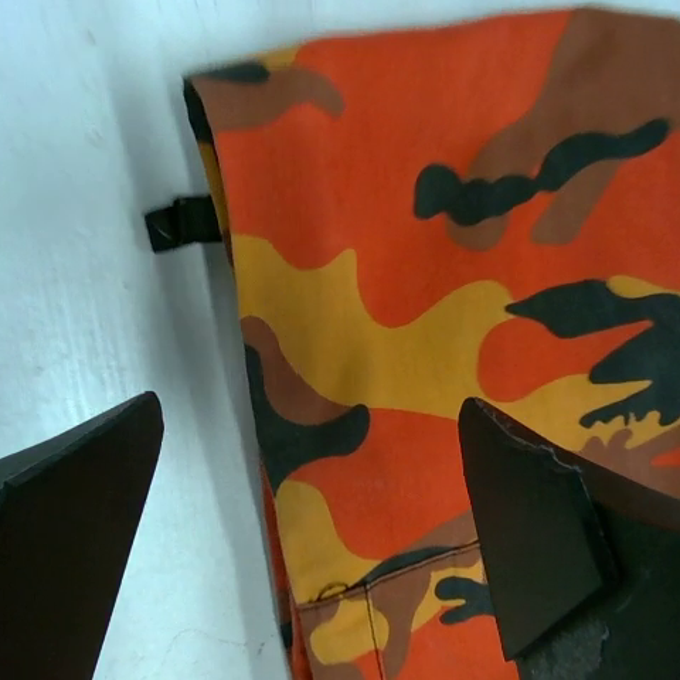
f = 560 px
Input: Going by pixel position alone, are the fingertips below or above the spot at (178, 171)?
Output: Below.
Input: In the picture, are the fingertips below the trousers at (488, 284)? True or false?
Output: True.
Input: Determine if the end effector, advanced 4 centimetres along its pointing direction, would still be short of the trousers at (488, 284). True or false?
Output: True.
